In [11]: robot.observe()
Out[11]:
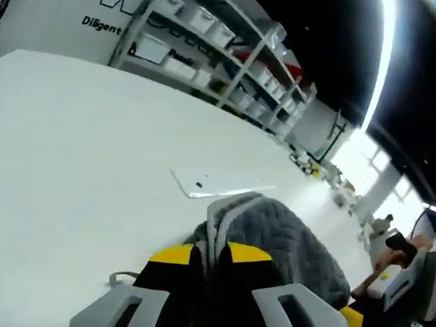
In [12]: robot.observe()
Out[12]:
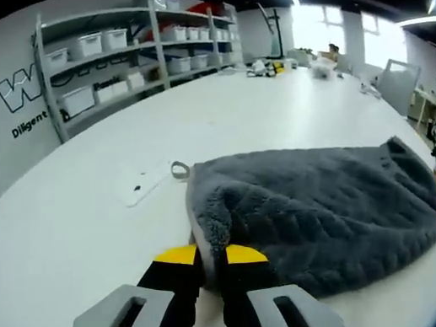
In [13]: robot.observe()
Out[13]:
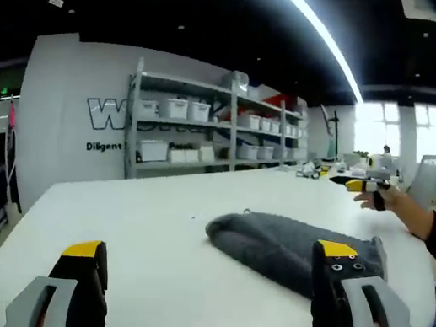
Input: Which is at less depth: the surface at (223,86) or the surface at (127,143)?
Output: The surface at (127,143)
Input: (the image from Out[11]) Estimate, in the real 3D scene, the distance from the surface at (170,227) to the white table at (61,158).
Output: ~14.1 centimetres
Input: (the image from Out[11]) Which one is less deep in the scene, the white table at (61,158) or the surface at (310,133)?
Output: The white table at (61,158)
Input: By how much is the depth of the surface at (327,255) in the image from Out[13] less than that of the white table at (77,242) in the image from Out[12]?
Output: 8.5 centimetres
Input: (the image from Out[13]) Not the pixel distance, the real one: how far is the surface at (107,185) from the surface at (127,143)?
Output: ~182.4 centimetres
